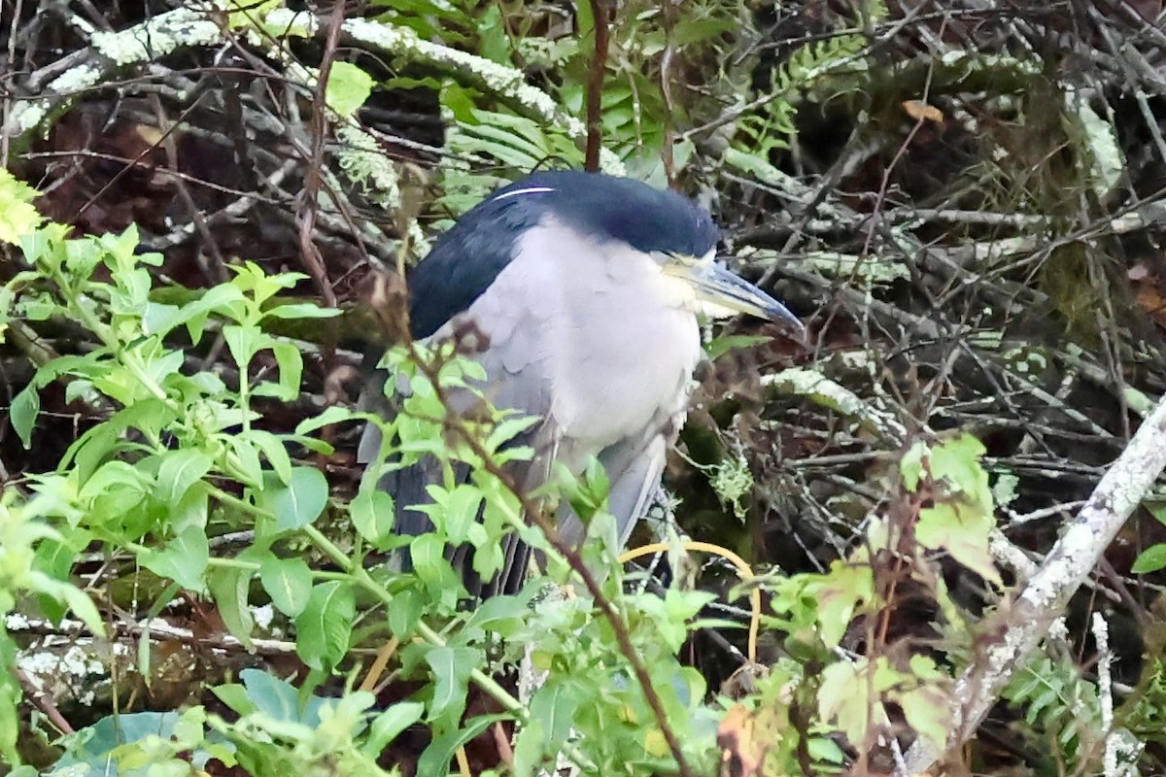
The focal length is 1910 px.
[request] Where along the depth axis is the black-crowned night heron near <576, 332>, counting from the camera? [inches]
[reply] 43.2 inches
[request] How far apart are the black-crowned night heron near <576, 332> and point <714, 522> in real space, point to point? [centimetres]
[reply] 22.1 centimetres
